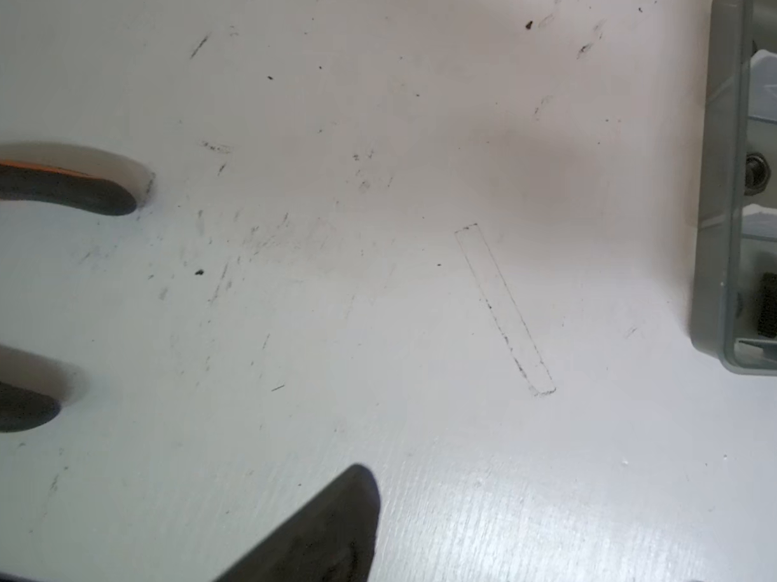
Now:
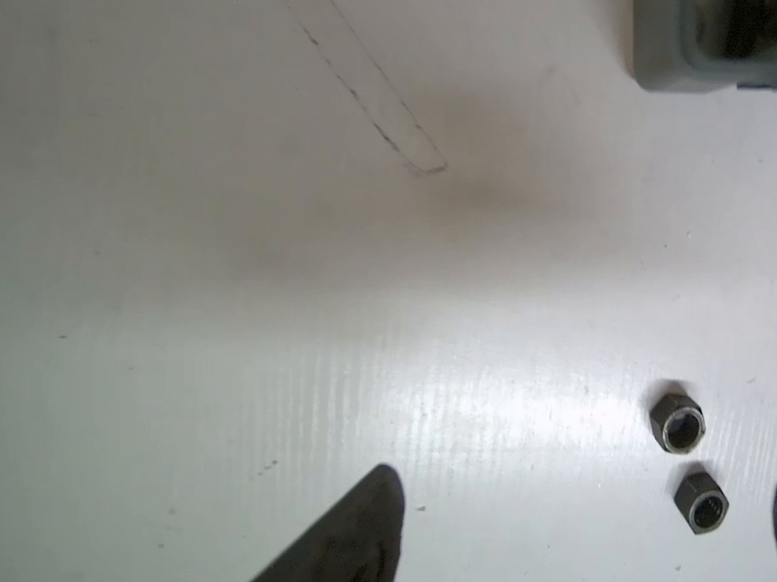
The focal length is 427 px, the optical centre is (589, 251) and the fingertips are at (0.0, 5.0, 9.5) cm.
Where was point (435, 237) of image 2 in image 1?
[539, 441]
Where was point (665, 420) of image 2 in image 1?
out of view
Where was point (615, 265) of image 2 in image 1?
[666, 477]
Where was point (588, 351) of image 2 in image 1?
[638, 546]
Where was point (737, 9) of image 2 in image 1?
[767, 300]
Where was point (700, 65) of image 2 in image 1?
[736, 362]
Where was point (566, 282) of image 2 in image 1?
[627, 486]
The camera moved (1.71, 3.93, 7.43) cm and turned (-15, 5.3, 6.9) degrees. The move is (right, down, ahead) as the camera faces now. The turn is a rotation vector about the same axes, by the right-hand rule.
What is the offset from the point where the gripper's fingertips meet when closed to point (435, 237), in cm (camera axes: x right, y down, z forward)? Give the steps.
Same point in image 1: (539, 441)
Lens distortion: small, but non-square pixels can throw off triangulation
Estimated depth ≈ 15.2 cm
Right of the camera = (x − centre x) × depth ÷ focal length = (435 − 589) × 15.2 ÷ 427 = -5.5 cm
Down from the camera = (y − centre y) × depth ÷ focal length = (237 − 251) × 15.2 ÷ 427 = -0.5 cm
From the fingertips = (right, down, depth) − fingertips = (-5.5, -0.5, 15.2) − (0.0, 5.0, 9.5) = (-5.5, -5.5, 5.7) cm
Between the fingers? no
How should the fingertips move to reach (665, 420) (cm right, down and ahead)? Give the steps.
Same point in image 1: out of view, so can't triangulate
Estimated depth ≈ 17.8 cm
Right of the camera ≈ 3.2 cm
Down from the camera ≈ 6.6 cm
From the fingertips = (right, down, depth) − fingertips = (3.2, 6.6, 17.8) − (0.0, 5.0, 9.5) = (3.2, 1.6, 8.3) cm
Between the fingers? no
